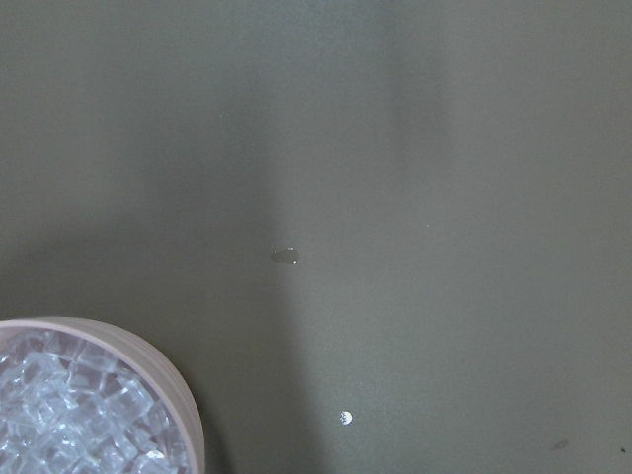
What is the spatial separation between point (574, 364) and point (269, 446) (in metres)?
0.244

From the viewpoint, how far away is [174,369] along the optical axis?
12.25 inches

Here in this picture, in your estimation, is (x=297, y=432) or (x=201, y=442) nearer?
(x=201, y=442)

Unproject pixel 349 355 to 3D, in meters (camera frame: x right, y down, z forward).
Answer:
(0.025, 0.093, 0.354)

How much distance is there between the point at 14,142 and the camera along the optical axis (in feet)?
1.156

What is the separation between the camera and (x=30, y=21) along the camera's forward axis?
34.5 centimetres

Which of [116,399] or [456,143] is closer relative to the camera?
[116,399]

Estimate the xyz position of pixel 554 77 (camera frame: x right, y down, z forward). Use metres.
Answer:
(0.173, -0.115, 0.332)

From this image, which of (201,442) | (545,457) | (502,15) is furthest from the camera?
(545,457)

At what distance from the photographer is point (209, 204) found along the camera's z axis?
35.0 cm

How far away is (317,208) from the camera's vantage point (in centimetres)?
34.7

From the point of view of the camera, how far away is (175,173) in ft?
1.145

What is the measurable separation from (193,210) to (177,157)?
0.138 feet

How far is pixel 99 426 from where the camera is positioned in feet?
0.997

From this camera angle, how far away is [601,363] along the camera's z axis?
346 millimetres

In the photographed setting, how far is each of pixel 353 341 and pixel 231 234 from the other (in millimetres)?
125

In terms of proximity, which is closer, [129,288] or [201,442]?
[201,442]

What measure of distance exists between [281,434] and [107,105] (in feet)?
0.946

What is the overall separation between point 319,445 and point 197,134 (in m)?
0.259

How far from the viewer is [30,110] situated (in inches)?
13.78

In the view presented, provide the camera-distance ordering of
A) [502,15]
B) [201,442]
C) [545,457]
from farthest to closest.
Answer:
[545,457] → [502,15] → [201,442]

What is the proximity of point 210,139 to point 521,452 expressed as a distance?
1.115 feet

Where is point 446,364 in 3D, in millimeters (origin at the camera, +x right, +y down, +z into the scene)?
(100, 99, 351)
